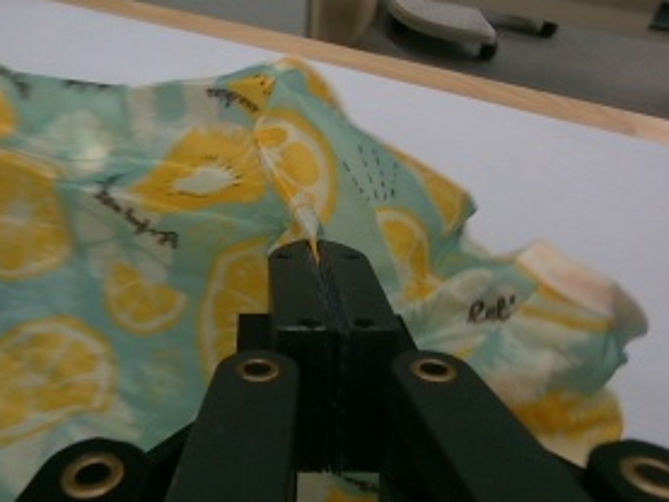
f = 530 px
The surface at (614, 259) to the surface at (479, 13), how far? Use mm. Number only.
1731

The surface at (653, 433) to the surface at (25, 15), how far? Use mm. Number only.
566

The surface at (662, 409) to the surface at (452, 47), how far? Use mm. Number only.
1823

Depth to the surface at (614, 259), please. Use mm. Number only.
298

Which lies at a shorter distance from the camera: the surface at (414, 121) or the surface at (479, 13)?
surface at (414, 121)

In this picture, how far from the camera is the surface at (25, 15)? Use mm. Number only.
462

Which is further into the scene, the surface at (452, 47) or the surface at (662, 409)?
surface at (452, 47)

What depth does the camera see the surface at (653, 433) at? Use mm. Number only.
229

